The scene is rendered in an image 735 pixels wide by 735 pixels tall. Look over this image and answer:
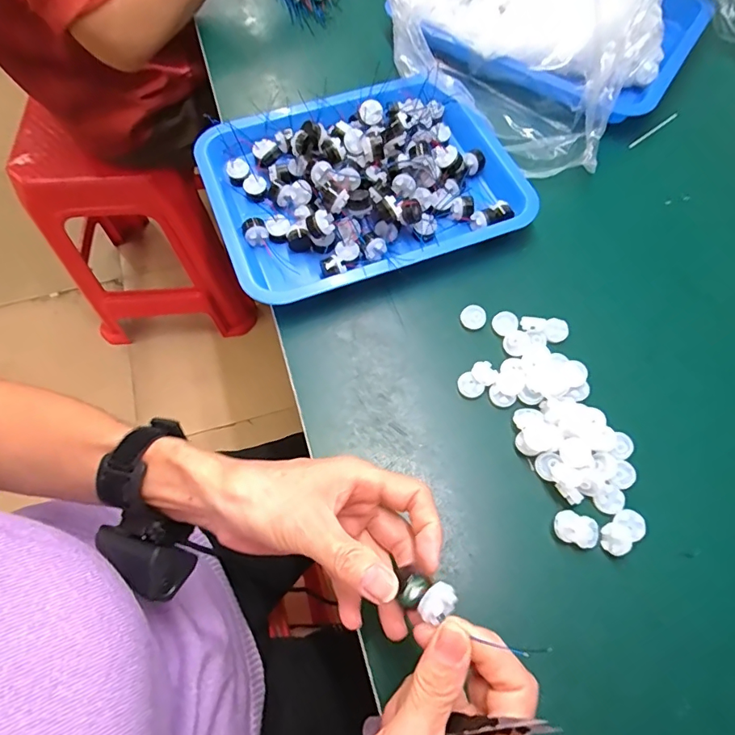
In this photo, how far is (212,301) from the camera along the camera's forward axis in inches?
46.04

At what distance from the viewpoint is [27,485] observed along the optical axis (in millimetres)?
310

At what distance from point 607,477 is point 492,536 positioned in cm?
9.7

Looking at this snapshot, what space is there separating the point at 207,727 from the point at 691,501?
1.301 ft

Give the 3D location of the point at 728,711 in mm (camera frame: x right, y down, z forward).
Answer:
(230, 218, 303)

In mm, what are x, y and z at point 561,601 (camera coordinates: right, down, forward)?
(133, 160, 326)

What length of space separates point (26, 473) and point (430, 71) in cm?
49.8

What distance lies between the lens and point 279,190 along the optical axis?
17.82 inches

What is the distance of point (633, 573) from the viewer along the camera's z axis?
33.3cm

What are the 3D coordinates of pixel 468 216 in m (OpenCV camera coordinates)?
(0.097, -0.145, 0.457)

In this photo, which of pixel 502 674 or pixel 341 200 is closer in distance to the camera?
pixel 502 674

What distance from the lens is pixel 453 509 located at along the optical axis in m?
0.35

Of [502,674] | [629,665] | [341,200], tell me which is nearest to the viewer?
[502,674]

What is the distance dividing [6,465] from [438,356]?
318 mm

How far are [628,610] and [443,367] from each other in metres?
0.21

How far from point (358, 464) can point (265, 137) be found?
0.38 metres

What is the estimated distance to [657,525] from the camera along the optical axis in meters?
0.35

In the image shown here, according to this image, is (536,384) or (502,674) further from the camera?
(536,384)

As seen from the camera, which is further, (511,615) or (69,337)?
(69,337)

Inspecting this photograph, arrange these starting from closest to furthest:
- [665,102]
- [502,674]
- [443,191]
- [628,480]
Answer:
[502,674], [628,480], [443,191], [665,102]

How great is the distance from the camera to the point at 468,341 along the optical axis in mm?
413

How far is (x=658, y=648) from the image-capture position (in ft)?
1.02

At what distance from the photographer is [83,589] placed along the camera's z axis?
0.23m
